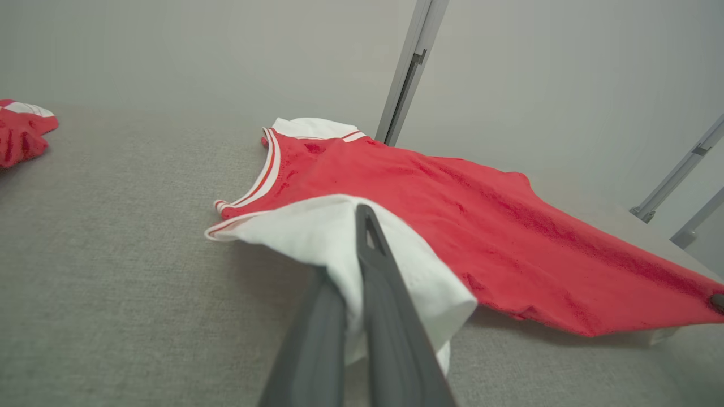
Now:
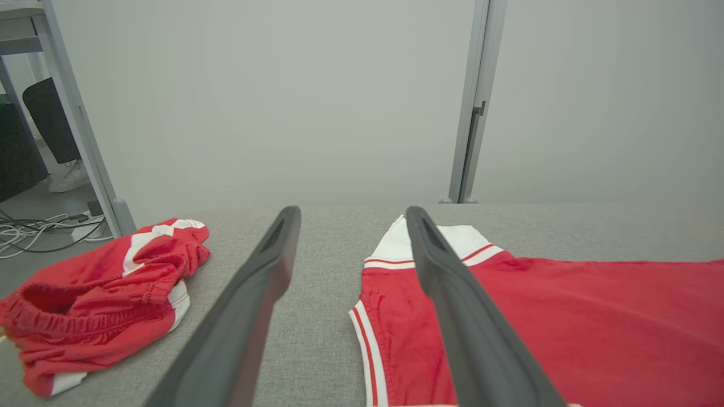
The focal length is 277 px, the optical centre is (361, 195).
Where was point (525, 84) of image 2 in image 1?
[468, 39]
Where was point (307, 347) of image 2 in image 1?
[153, 265]
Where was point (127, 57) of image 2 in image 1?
out of view
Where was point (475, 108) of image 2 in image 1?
[415, 55]
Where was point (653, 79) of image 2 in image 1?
[577, 65]
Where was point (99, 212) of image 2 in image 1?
out of view
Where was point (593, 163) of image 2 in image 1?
[508, 134]
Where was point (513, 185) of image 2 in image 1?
[436, 142]
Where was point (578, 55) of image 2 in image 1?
[522, 22]
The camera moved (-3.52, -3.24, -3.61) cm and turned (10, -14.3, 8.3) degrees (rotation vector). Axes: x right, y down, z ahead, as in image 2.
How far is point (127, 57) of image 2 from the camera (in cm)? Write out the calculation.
Same point in image 1: out of view, so can't triangulate
Depth ≈ 64.4 cm
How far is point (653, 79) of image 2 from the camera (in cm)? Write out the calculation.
Same point in image 1: (577, 65)
Lens distortion: too large to triangulate
Depth ≈ 64.1 cm
